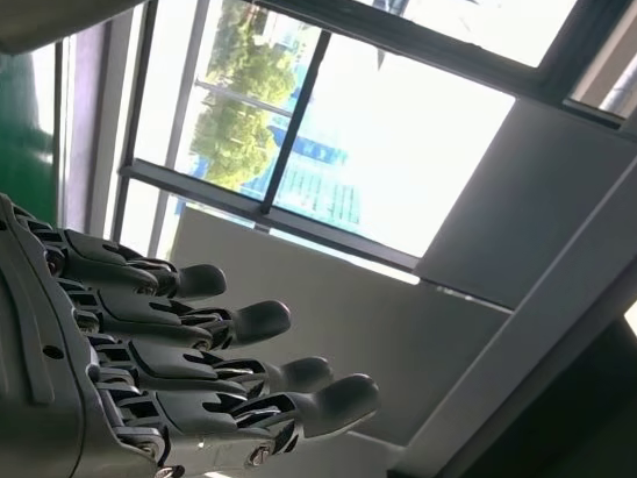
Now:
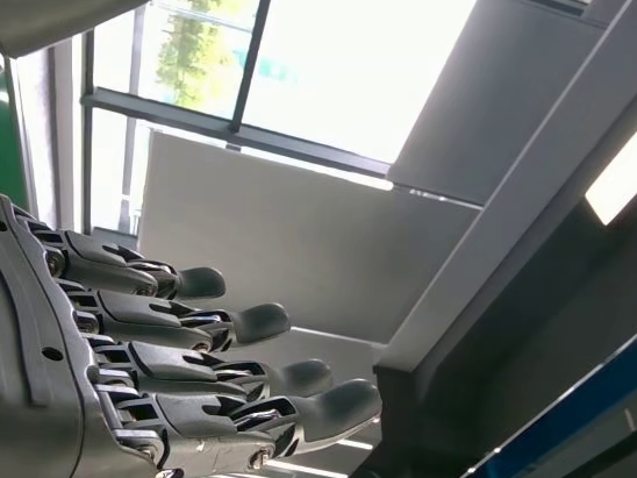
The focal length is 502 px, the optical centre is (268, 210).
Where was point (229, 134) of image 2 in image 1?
[259, 215]
